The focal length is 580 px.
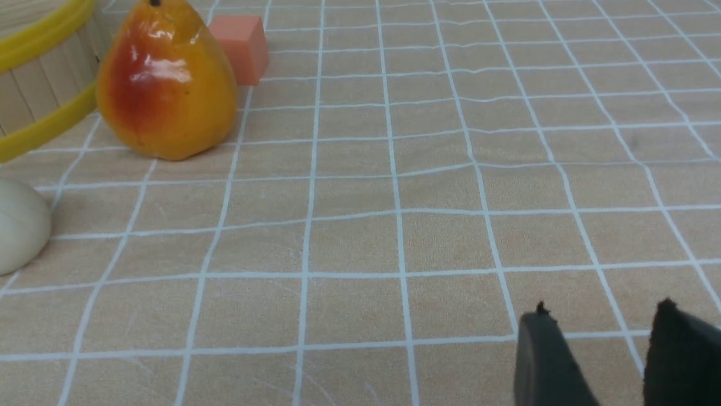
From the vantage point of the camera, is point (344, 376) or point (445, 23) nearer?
point (344, 376)

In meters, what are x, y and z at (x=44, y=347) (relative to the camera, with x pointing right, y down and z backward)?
(-0.140, 0.064, -0.259)

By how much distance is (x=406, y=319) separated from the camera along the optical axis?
0.869ft

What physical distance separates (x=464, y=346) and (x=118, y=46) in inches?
9.59

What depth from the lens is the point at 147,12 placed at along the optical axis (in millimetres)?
321

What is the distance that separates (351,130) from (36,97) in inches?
7.76

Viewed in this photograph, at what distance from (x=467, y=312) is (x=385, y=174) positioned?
0.357 feet

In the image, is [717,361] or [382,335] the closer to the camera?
[717,361]

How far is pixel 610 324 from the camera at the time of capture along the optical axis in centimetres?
25.9

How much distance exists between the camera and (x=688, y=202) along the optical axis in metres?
0.315

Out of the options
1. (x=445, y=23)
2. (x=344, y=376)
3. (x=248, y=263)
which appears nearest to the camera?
(x=344, y=376)

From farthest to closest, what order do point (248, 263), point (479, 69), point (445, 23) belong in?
point (445, 23) → point (479, 69) → point (248, 263)

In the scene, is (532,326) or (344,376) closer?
(532,326)

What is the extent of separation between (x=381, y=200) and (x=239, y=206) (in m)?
0.080

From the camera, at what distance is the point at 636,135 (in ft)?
1.193

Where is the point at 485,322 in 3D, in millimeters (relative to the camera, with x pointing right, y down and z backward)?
(57, 55, -262)

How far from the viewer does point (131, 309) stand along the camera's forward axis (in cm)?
27.3

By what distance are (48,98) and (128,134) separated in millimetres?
79

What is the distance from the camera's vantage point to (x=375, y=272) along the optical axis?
286mm

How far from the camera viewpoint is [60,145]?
0.381m

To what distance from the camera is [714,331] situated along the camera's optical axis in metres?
0.096

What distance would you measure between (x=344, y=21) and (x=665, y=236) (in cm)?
32.1

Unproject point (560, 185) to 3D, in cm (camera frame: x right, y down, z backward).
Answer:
(11.5, -1.0, -32.9)
